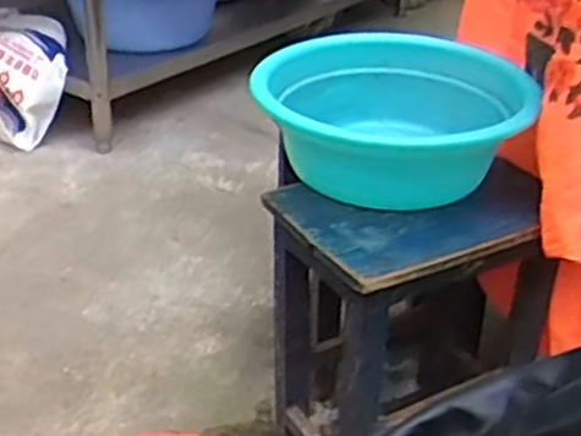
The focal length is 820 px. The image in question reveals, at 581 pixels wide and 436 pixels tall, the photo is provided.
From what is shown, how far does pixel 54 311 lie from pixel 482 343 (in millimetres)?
737

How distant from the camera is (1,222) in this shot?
5.517 feet

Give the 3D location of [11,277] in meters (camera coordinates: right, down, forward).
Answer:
(-0.522, 0.111, 1.522)

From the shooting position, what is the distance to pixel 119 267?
156.5 cm

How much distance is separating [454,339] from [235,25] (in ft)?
4.556

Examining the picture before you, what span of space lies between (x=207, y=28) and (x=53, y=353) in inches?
44.80

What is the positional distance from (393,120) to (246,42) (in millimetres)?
1297

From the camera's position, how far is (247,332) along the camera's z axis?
4.667 ft

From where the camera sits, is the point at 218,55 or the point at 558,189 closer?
the point at 558,189

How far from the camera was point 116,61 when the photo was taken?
2068mm

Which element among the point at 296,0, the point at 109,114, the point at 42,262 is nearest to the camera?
the point at 42,262

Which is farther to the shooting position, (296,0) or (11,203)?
(296,0)

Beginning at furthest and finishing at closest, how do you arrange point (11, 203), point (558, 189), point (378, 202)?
point (11, 203) → point (378, 202) → point (558, 189)

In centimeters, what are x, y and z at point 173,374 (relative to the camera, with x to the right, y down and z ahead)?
(-19.1, 25.3, 133.0)

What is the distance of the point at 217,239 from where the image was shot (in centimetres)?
164.5

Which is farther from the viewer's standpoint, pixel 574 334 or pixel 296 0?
pixel 296 0

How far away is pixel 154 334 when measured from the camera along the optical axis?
1.397 metres

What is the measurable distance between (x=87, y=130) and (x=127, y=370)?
2.984 feet

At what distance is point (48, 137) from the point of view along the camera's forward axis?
6.505 ft

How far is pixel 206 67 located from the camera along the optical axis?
226.0 cm

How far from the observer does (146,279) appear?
1542mm

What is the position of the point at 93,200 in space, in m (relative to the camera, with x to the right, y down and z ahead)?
(-0.427, -0.038, 1.770)

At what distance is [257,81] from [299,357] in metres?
0.376
